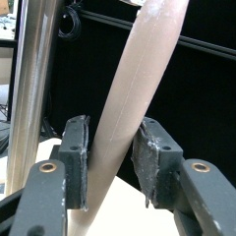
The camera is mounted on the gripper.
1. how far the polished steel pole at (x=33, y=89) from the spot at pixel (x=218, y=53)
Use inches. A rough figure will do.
38in
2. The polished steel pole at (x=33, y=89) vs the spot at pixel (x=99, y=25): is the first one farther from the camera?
No
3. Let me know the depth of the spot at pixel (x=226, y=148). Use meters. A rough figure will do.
1.00m
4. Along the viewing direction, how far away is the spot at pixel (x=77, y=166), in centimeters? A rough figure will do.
8cm
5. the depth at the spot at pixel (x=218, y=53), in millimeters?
930mm
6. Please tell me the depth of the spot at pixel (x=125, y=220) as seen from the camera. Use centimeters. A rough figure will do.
48cm
